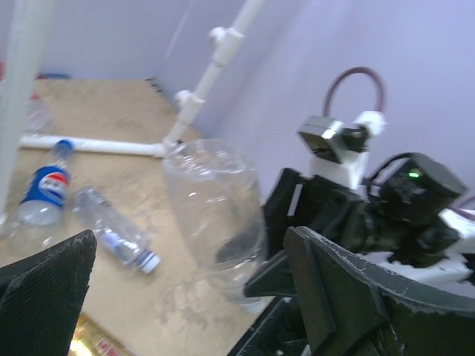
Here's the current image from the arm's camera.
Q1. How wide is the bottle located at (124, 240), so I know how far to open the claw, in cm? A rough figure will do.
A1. 6 cm

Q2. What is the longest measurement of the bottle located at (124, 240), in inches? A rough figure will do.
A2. 7 in

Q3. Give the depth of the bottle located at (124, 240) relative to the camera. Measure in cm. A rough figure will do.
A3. 51 cm

